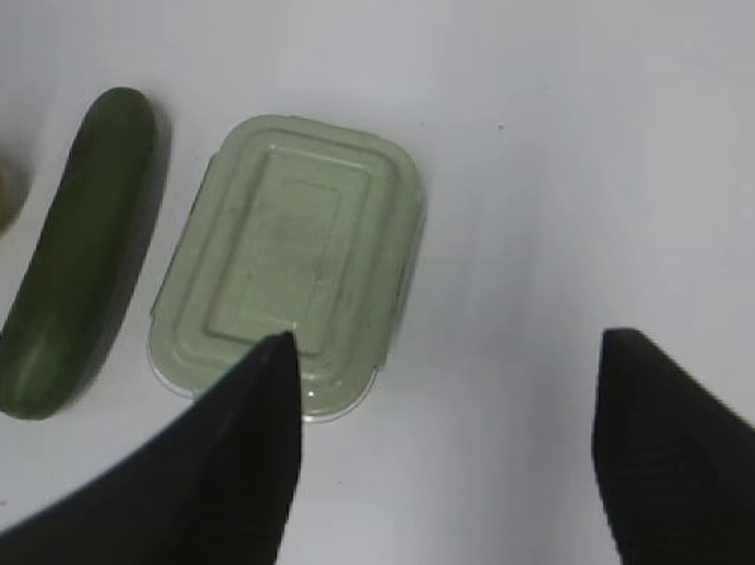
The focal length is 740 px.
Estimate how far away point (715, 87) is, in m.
0.485
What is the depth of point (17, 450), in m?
0.354
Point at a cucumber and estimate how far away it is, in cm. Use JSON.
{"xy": [75, 250], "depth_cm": 35.3}
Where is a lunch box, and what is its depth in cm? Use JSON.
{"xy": [288, 263], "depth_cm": 34.3}
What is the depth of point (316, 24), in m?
0.466
